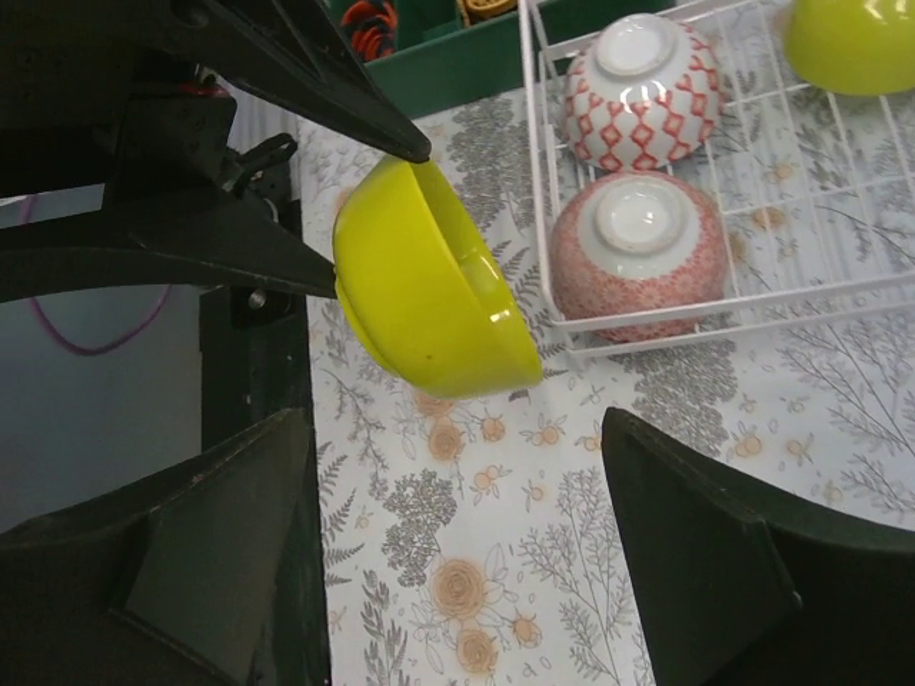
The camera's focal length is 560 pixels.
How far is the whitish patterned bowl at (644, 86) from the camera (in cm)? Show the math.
True span ≈ 10.1 cm
Edges: (565, 92), (719, 92)
Span in the image = 719 − 565 = 154 px
Depth = focal length × true span ÷ span in the image = 560 × 10.1 ÷ 154 = 36.7 cm
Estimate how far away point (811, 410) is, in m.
0.35
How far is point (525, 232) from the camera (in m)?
0.47
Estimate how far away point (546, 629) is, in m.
0.37
